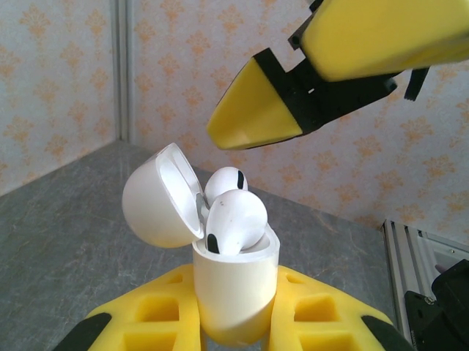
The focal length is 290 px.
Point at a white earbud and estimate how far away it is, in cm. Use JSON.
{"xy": [237, 221], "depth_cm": 6.6}
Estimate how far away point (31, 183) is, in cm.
57.0
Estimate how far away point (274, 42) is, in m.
0.594
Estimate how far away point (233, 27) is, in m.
0.609
